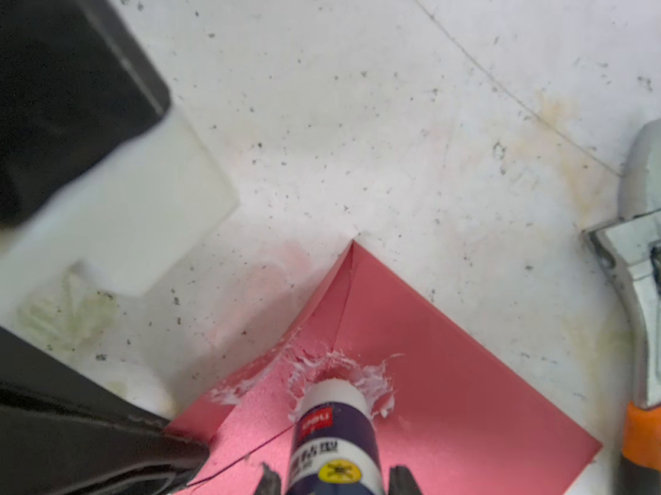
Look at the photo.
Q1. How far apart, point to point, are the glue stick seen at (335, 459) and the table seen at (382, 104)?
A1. ~4.2 in

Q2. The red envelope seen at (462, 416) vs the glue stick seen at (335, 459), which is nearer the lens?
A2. the glue stick

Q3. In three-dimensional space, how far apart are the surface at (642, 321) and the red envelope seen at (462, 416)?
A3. ~2.5 in

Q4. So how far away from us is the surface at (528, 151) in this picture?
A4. ~5.4 in

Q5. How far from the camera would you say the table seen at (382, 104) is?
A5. ~5.5 in

